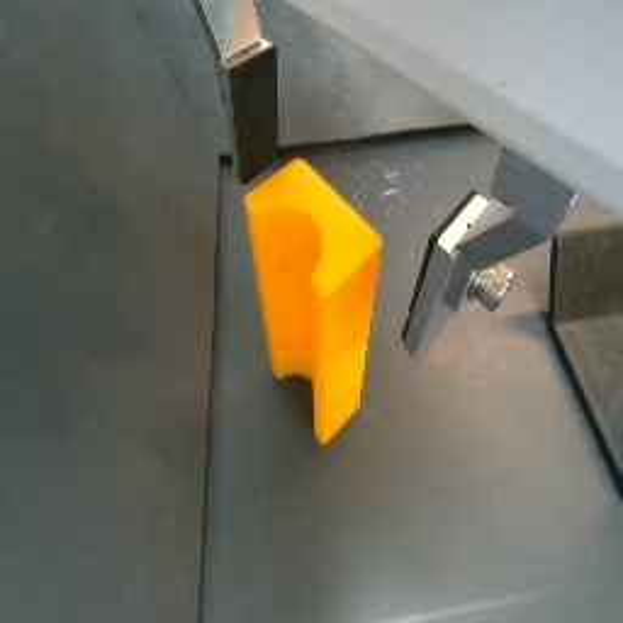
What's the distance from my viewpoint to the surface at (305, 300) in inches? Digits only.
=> 7.2
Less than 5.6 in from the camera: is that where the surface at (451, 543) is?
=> No
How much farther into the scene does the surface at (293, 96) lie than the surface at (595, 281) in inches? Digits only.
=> 3.0
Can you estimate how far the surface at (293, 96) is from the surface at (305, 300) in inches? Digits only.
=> 6.7
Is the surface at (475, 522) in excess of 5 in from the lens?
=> Yes
